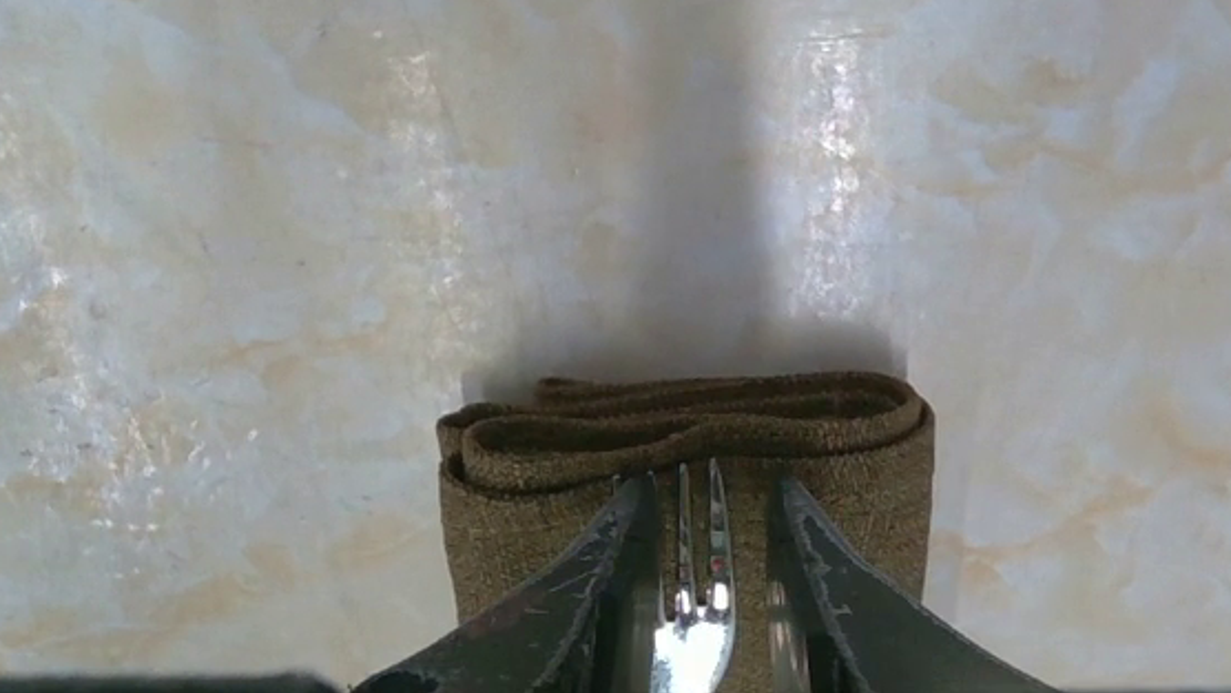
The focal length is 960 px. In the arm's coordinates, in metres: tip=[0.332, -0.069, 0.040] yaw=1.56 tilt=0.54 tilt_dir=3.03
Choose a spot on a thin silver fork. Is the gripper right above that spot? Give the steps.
Thin silver fork: at (691, 616)
Spot straight below the gripper: (712, 497)
Gap right in the image ≈ -0.004 m
Gap up in the image ≈ -0.022 m
Image right, in the arm's axes = (cos(yaw), sin(yaw)) = (cos(1.56), sin(1.56)) = (0.011, 1.000)
Image up, in the arm's axes = (-sin(yaw), cos(yaw)) = (-1.000, 0.011)
Move = gap right * image right + gap up * image up = -0.004 * (0.011, 1.000) + (-0.022) * (-1.000, 0.011) = (0.022, -0.004) m
Goal = tip + move = (0.332, -0.069) + (0.022, -0.004) = (0.354, -0.073) m
Distance to move = sqrt(0.022^2 + (-0.004)^2) = 0.022 m
Lined up (within 0.02 m)? 0.022 >= 0.02, so no
